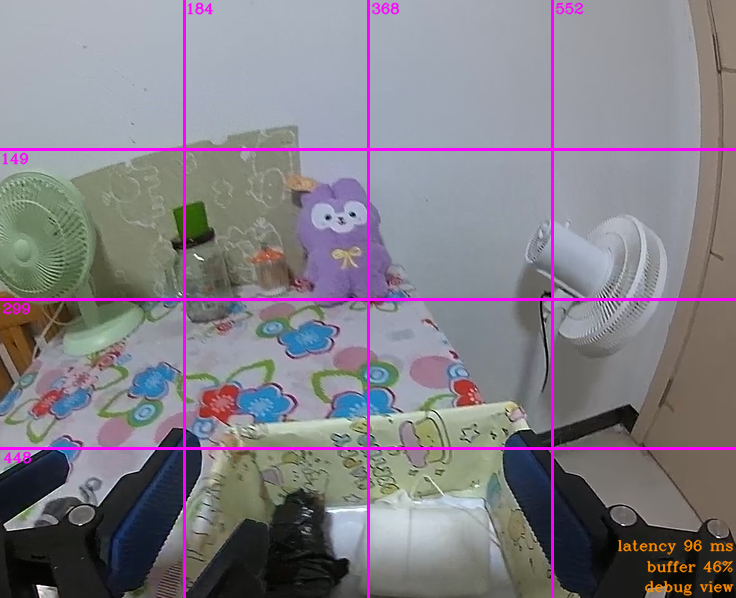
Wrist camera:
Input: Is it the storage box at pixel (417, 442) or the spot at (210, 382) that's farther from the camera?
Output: The spot at (210, 382).
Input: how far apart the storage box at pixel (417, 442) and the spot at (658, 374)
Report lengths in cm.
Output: 122.5 centimetres.
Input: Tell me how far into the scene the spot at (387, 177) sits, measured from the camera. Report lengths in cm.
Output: 69.7 centimetres.
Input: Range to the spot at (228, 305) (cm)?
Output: 61.4 centimetres.
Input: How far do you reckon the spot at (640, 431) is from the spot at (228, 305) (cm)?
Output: 139.2 centimetres.
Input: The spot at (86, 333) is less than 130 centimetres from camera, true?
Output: Yes.
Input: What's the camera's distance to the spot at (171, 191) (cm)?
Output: 63.4 centimetres.
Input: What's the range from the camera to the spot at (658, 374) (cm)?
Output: 101.0 centimetres.
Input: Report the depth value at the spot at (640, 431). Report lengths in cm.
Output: 108.9 centimetres.
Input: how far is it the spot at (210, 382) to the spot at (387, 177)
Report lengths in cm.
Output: 47.5 centimetres.
